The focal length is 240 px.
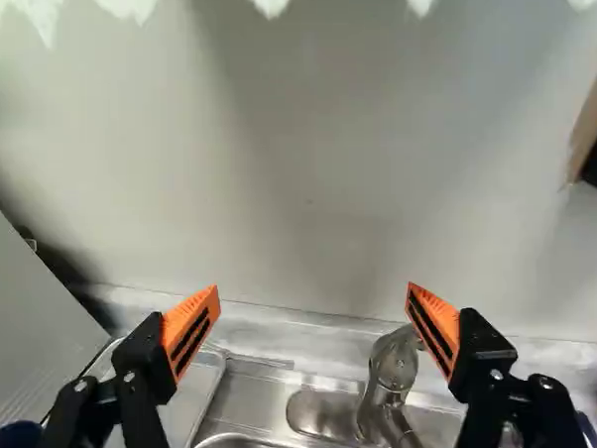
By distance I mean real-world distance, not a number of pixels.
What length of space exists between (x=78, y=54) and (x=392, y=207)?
35.8cm

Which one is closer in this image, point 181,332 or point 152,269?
point 181,332

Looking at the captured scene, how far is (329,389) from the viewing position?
0.369 meters

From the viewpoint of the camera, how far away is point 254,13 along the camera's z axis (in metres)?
0.201

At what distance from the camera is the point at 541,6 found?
0.157 metres

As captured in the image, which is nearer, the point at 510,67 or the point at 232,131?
the point at 510,67

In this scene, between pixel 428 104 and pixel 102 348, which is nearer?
pixel 428 104

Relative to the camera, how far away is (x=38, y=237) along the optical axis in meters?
0.436

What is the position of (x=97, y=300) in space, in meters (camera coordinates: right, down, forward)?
(-0.384, 0.148, 0.463)

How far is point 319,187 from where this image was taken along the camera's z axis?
0.268m

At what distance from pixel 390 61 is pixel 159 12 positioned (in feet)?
0.663

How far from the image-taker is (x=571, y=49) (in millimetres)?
163

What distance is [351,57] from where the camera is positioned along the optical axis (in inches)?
7.91

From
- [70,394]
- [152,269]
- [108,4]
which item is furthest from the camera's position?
[152,269]

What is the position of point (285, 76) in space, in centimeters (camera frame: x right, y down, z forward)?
(-1.2, -13.1, 21.9)

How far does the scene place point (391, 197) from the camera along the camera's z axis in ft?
0.839

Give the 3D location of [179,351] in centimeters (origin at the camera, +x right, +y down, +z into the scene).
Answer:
(-6.5, 7.0, 13.0)

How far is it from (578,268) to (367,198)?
0.863ft

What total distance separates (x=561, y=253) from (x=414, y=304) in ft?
0.766

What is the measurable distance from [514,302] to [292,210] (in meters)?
0.321

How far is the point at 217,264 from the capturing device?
0.377m

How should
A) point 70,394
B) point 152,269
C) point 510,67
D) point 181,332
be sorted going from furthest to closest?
point 152,269
point 510,67
point 181,332
point 70,394

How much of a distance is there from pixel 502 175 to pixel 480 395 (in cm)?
21.4
